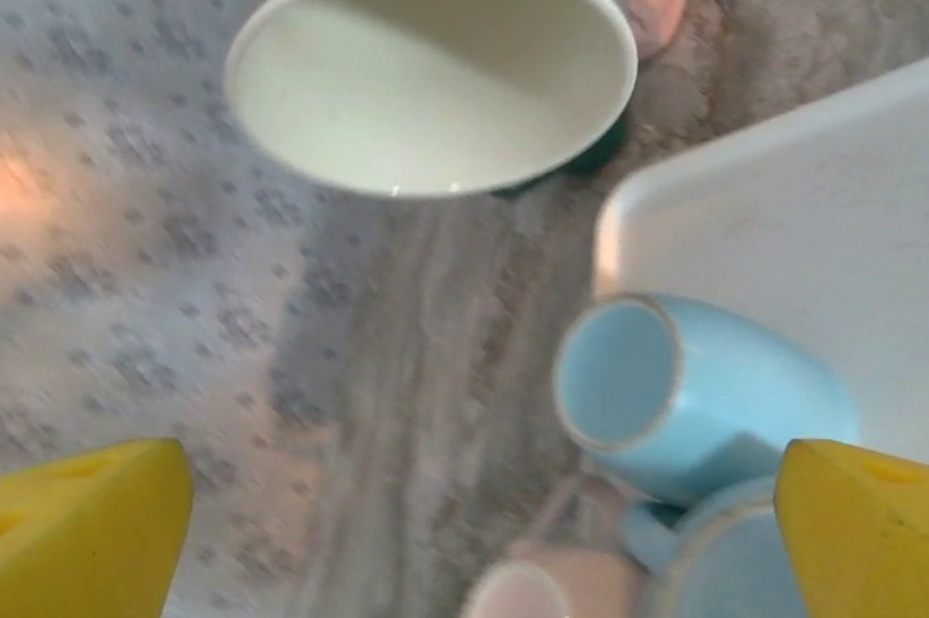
Query: Left or right of the claw is the white tray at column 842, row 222?
Options: right | left
Result: right
Query: Please estimate the fingertips' distance from the light blue mug at column 679, row 394.
Options: 0.222 m | 0.135 m | 0.604 m | 0.366 m
Result: 0.135 m
Query: How far forward of the tool tip is the white tray, along the tool axis?
Options: 0.297 m | 0.204 m | 0.434 m
Result: 0.204 m
